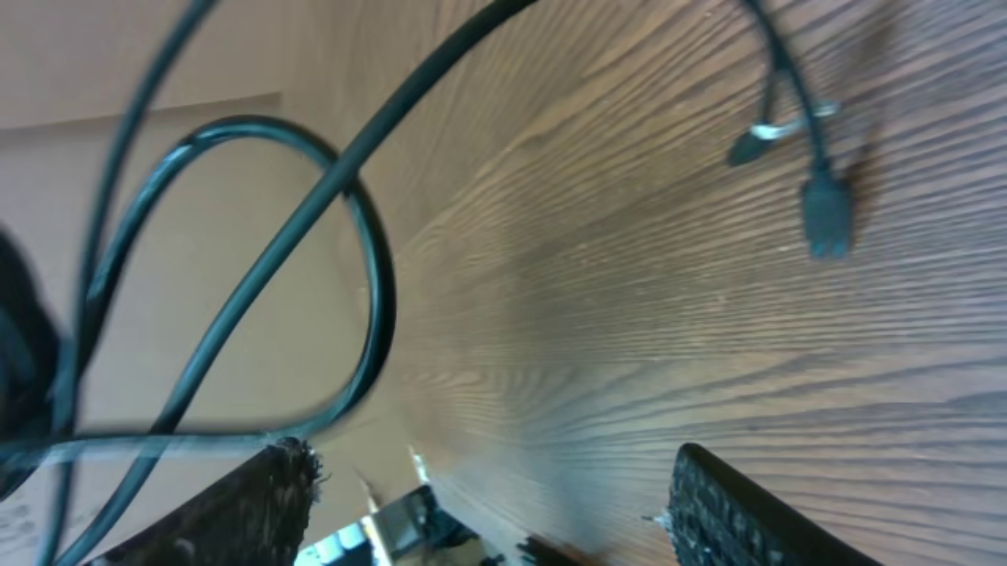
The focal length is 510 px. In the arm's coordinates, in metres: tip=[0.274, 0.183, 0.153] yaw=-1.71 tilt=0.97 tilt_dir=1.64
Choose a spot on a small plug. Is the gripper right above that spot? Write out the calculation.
Small plug: pixel (826, 195)
Spot straight below the gripper: (899, 227)
Error right in the image: about -0.026 m
Error up in the image: about 0.002 m
Image right, in the arm's axes = (cos(yaw), sin(yaw)) = (cos(-1.71), sin(-1.71)) = (-0.139, -0.990)
Image up, in the arm's axes = (-sin(yaw), cos(yaw)) = (0.990, -0.139)
Move = error right * image right + error up * image up = -0.026 * (-0.139, -0.990) + 0.002 * (0.990, -0.139) = (0.006, 0.025) m
Target = tip + move = (0.274, 0.183) + (0.006, 0.025) = (0.280, 0.208) m
Distance to move = sqrt(0.006^2 + 0.025^2) = 0.026 m
Lined up (within 0.02 m)? 0.026 >= 0.02, so no
